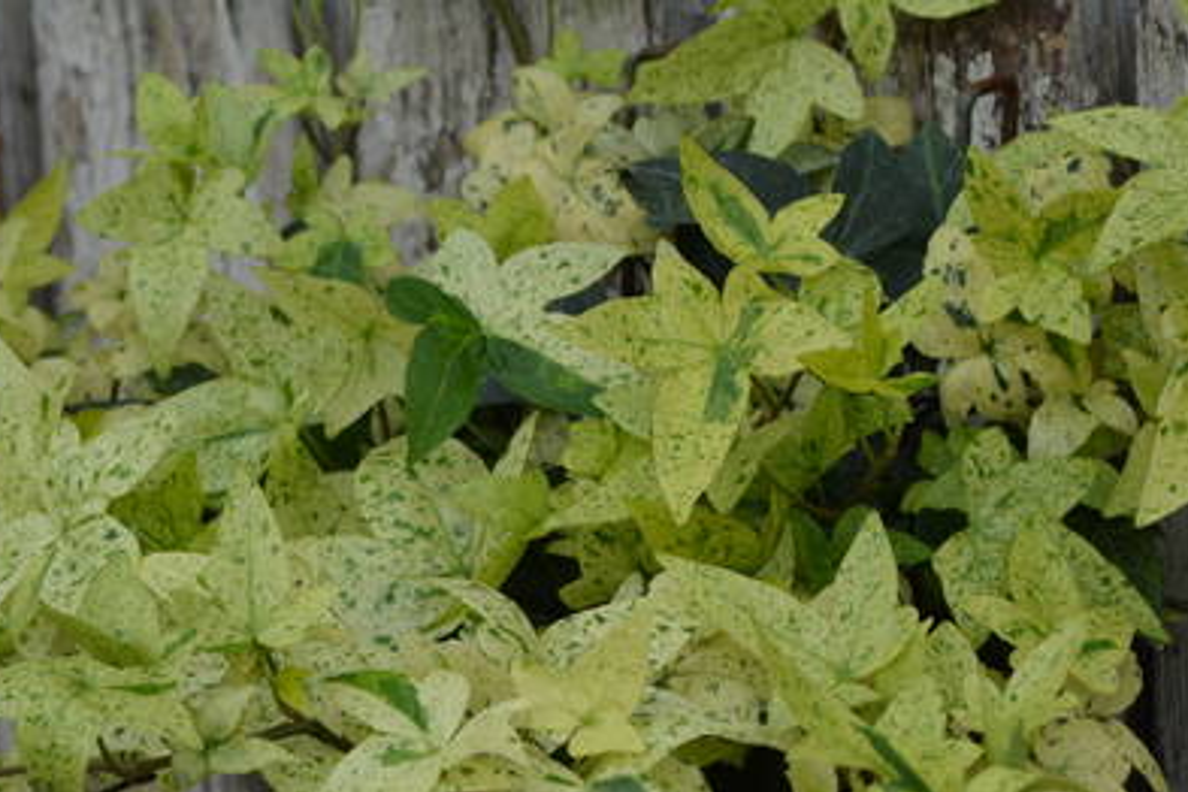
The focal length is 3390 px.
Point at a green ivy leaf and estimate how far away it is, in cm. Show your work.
Pixel: (442, 385)
Opposite edges: (418, 460), (460, 327)
Size in pixels = √((460 − 418)² + (460 − 327)²) = 139 px
Physical size ≈ 3.7 cm
Depth = focal length × physical size / size in pixels = 3390 × 3.7 / 139 = 90.2 cm
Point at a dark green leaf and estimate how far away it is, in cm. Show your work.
Pixel: (745, 167)
Opposite edges: (630, 191), (808, 179)
Size in pixels = √((808 − 630)² + (191 − 179)²) = 178 px
Physical size ≈ 5.2 cm
Depth = focal length × physical size / size in pixels = 3390 × 5.2 / 178 = 99.0 cm
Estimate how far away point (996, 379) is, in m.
0.91
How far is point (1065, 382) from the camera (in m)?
0.91
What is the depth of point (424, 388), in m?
0.90
